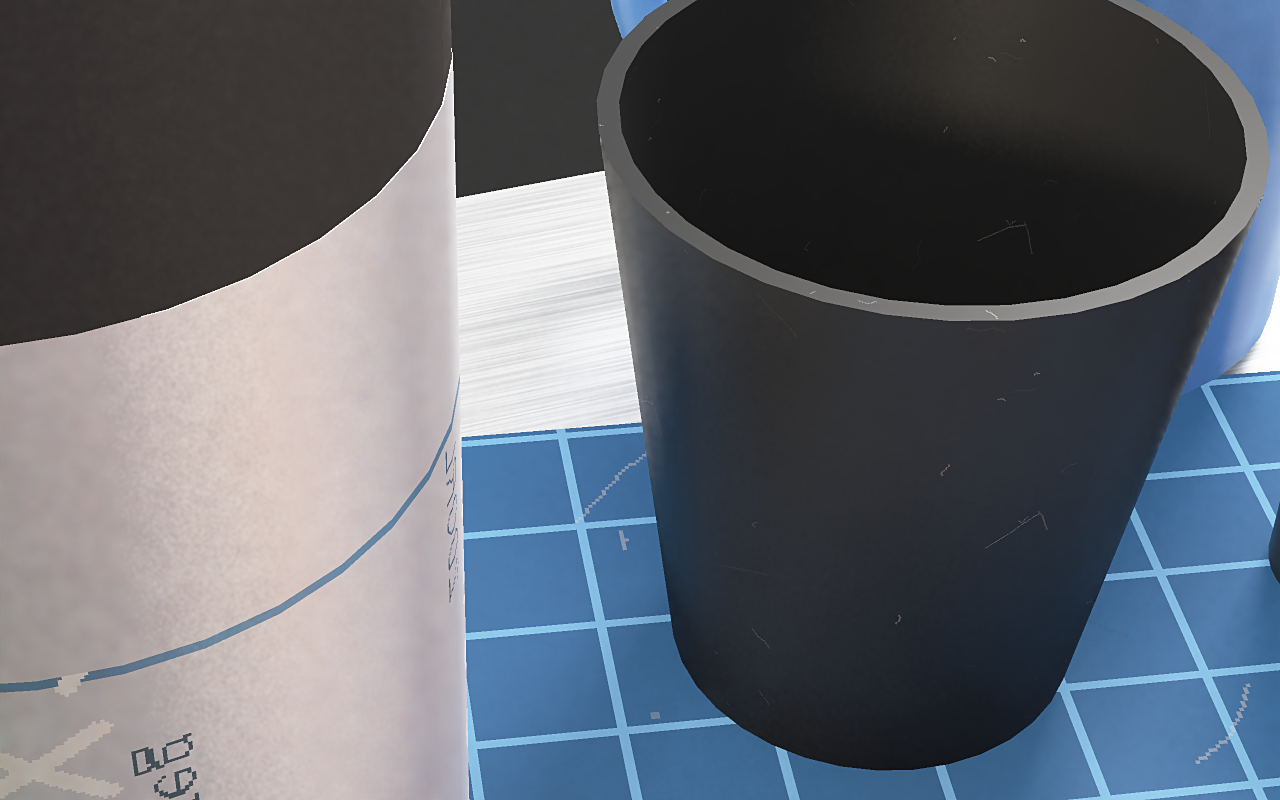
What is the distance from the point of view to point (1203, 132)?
35.4 centimetres

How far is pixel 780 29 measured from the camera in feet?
1.23

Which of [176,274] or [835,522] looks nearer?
[176,274]

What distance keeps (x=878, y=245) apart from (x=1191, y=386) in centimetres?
8.0

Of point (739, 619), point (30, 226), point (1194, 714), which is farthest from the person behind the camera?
point (1194, 714)

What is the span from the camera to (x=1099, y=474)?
1.114 ft

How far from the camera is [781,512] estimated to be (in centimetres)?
34.2

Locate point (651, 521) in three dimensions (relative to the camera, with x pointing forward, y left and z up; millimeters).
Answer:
(419, -2, -20)

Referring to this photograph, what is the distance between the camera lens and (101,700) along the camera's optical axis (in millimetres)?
231

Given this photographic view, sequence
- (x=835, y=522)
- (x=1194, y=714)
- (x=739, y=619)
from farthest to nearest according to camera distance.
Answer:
1. (x=1194, y=714)
2. (x=739, y=619)
3. (x=835, y=522)

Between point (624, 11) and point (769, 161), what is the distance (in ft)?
0.26

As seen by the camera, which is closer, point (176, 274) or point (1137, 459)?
point (176, 274)

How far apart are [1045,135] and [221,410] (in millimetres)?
194

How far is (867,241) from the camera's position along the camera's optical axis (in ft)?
1.30

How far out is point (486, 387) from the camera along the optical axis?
1.459 feet

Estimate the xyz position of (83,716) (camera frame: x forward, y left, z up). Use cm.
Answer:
(23.1, 5.0, -2.9)

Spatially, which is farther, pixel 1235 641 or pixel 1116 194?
pixel 1235 641

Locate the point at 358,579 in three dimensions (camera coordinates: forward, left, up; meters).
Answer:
(0.243, 0.027, -0.017)

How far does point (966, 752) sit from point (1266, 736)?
4.7 centimetres

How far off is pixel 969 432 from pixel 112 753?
12.9 cm

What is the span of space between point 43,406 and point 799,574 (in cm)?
15.9

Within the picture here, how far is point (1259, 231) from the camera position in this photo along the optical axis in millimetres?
434

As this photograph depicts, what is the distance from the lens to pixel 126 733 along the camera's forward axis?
234mm
